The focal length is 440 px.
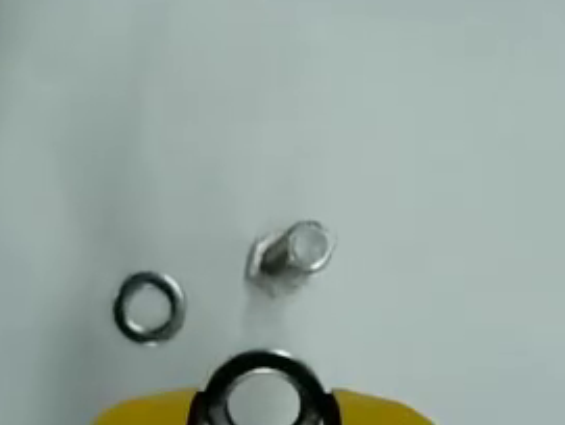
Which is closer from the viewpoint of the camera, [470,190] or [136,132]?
[136,132]

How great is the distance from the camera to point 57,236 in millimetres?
205

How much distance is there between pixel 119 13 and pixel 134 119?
0.251 ft

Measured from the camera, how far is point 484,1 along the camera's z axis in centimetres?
30.0

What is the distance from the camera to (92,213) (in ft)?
0.694

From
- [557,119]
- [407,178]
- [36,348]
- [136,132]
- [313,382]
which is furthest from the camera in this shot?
[557,119]

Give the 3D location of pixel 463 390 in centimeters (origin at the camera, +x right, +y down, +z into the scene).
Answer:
(10.6, 10.3, 22.7)

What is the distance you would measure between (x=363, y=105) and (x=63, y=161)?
173 millimetres

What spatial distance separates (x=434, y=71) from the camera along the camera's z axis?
0.888 ft

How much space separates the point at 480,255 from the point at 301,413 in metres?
0.169

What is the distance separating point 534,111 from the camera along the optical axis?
283mm

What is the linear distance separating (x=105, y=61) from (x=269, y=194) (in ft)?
0.405

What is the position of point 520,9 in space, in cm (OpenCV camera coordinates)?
(20.5, -16.9, 30.8)

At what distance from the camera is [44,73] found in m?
0.223

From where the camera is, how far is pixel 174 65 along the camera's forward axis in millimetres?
238

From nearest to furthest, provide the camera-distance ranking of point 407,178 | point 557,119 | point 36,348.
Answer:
point 36,348 → point 407,178 → point 557,119

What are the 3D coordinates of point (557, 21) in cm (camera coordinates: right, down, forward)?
(25.2, -16.8, 31.7)

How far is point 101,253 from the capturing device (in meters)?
0.208

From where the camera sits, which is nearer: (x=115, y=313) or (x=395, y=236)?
(x=115, y=313)

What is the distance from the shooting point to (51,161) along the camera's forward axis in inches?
8.39

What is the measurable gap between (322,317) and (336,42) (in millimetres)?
165

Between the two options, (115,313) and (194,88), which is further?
(194,88)

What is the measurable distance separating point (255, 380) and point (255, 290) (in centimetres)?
4.5
